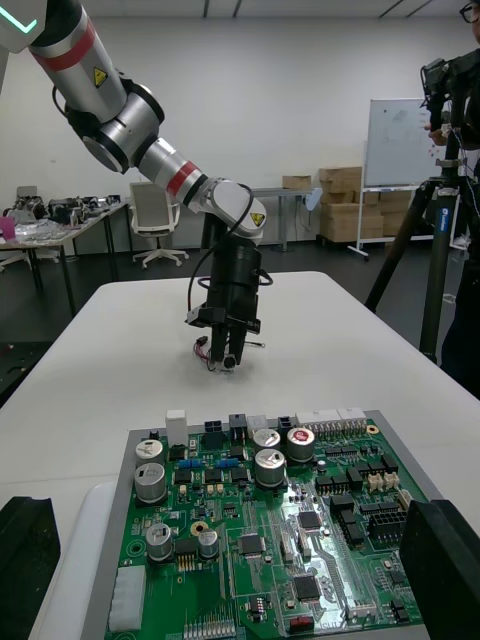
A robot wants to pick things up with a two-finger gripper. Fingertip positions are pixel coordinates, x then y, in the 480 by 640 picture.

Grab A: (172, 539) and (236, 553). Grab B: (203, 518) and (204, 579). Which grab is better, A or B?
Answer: B

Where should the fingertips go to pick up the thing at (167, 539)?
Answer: [[173, 592], [186, 512]]

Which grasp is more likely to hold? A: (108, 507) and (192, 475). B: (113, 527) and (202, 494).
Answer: A

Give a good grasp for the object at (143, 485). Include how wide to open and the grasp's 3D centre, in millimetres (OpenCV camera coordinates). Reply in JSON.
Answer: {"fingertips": [[117, 498], [184, 482]], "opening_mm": 39, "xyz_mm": [-49, 100, 232]}

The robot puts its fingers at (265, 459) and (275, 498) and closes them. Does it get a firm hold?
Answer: No

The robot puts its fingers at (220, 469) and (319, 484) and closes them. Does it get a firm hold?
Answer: Yes

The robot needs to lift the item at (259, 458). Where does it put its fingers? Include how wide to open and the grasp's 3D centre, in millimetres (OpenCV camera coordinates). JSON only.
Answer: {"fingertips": [[245, 474], [293, 477]], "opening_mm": 29, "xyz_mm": [21, 95, 239]}

